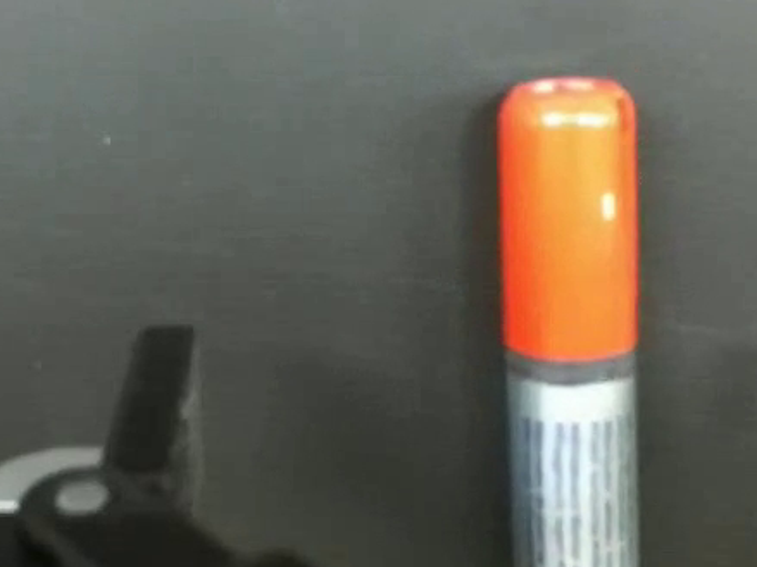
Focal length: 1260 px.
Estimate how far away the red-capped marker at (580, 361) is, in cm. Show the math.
True size: about 1.8 cm
Edge pixels: (503, 363), (634, 361)
Size in the image = sqrt((634 - 503)^2 + (363 - 361)^2) = 131 px
Depth = focal length * true size / size in the image = 1260 * 1.8 / 131 = 17.3 cm
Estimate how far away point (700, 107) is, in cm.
17.9
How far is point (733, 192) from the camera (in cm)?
18.2
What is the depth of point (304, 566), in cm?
9.8
